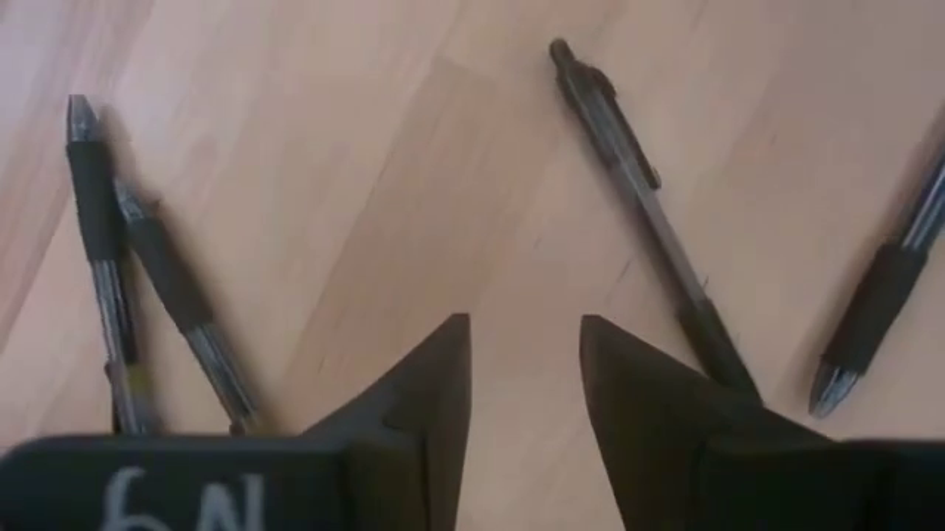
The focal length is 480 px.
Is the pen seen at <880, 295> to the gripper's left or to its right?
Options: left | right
right
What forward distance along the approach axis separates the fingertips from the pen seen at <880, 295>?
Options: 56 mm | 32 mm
32 mm
